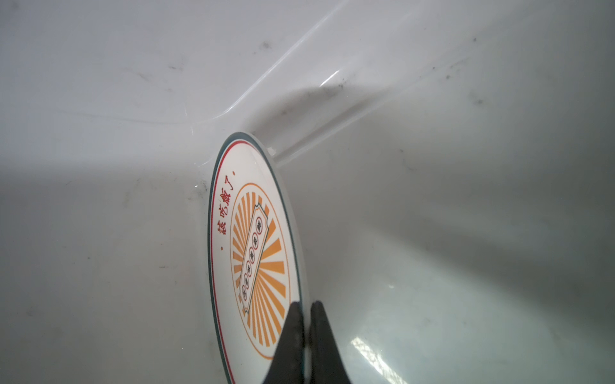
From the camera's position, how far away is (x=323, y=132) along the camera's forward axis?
153 mm

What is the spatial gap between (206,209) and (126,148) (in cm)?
8.9

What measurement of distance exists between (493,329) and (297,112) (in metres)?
0.16

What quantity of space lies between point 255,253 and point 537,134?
0.17m

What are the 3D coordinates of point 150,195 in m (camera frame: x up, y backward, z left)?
(-0.006, -0.212, 0.153)

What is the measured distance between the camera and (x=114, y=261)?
18.1 cm

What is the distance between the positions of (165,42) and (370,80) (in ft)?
0.39

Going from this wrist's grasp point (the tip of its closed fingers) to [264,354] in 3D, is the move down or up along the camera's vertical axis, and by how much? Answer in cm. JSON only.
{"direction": "down", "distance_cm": 5.6}

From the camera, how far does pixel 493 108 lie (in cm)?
10.2

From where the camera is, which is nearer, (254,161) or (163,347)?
(254,161)

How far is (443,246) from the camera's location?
11.3 cm

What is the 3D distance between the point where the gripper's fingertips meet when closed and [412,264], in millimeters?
67

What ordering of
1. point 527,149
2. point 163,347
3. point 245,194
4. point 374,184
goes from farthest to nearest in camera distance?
1. point 163,347
2. point 245,194
3. point 374,184
4. point 527,149

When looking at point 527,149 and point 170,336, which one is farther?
point 170,336

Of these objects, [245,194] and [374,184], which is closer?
[374,184]

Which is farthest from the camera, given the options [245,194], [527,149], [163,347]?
[163,347]

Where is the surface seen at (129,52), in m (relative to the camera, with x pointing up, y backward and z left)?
(0.069, -0.117, 0.096)

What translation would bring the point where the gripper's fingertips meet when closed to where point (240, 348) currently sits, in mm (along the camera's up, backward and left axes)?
(-71, -80, 52)

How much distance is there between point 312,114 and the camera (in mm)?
158

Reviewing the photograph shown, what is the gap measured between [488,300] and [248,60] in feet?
0.60

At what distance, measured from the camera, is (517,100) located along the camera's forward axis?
9.7cm

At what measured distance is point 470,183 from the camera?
0.11m

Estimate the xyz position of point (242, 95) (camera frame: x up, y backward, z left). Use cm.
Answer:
(6.7, -16.5, 4.8)

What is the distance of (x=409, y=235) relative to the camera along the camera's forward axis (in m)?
0.12

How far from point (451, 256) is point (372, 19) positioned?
130 millimetres

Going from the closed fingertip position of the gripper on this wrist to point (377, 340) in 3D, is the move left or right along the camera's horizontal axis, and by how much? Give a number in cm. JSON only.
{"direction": "right", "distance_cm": 4.5}

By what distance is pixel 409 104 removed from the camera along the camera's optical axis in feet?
0.40
